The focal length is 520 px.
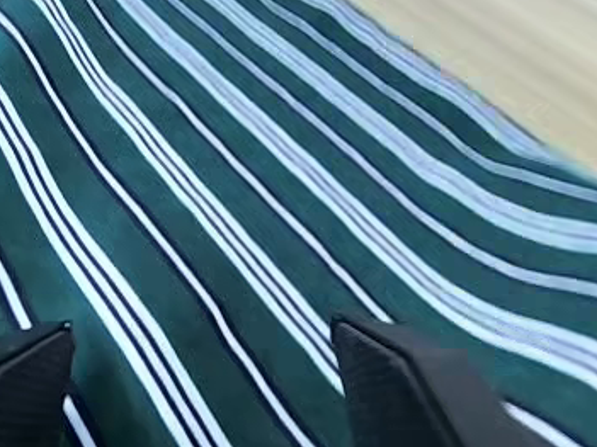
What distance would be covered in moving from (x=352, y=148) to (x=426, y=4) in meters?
0.112

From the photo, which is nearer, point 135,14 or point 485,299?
point 485,299

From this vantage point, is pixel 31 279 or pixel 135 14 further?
pixel 135 14

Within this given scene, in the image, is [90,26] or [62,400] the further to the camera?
[90,26]

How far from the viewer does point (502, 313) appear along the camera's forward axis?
14.3cm

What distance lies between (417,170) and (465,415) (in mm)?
119

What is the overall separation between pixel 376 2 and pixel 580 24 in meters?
0.096

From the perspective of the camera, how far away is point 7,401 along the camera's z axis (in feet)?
0.212

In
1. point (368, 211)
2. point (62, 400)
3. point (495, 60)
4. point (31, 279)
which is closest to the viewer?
point (62, 400)

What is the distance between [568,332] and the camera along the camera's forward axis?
5.57 inches

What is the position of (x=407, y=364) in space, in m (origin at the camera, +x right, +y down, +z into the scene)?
(0.015, 0.019, 0.072)

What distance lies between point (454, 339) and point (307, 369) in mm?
40

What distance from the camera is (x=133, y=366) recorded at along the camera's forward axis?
0.107 metres

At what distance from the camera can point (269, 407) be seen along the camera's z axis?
0.358 feet

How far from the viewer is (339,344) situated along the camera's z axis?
3.57 inches

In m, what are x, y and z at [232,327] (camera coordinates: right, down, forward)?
(-0.016, 0.025, 0.120)

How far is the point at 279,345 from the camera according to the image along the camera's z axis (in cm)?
12.0

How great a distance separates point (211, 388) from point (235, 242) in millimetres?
43

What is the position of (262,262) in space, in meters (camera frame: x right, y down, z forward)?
(-0.010, 0.010, 0.136)

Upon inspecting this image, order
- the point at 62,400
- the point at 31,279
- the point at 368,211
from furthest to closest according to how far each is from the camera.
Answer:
the point at 368,211 → the point at 31,279 → the point at 62,400

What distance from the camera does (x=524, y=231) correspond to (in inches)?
6.40

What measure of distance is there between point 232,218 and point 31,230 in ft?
0.174

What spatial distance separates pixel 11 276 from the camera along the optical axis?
11.4 cm
